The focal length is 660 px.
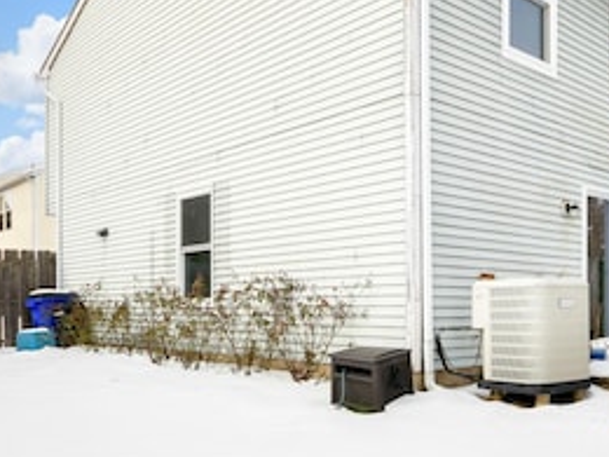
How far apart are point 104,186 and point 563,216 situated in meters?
7.54

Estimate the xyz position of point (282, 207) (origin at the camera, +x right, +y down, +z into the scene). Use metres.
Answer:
(-0.24, -0.23, 7.68)

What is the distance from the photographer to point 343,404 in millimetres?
5497

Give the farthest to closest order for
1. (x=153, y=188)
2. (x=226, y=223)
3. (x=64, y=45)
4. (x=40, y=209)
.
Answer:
1. (x=40, y=209)
2. (x=64, y=45)
3. (x=153, y=188)
4. (x=226, y=223)

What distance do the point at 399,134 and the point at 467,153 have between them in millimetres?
833

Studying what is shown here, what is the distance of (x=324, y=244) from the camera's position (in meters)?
7.08

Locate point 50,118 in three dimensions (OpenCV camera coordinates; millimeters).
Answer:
(-4982, -2132, 13402)

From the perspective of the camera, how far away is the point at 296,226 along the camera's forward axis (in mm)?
7454

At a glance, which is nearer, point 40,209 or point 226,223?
point 226,223

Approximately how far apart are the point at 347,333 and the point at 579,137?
4040 millimetres

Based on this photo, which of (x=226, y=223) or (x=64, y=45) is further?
(x=64, y=45)

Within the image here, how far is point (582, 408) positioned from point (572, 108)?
167 inches

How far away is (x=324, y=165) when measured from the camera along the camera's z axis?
23.5 feet

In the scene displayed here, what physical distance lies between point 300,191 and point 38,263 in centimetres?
740

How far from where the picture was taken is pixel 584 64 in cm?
833

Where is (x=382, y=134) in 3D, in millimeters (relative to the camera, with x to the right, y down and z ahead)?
(788, -912, 6508)

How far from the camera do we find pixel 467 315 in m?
6.54

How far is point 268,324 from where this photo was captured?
744 cm

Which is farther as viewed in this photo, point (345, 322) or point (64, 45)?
point (64, 45)

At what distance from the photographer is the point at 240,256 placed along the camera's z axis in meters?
8.24

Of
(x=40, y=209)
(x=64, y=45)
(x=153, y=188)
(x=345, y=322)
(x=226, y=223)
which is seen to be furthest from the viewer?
(x=40, y=209)

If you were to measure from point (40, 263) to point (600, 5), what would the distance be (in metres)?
10.5

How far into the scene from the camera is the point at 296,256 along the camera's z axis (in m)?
7.40
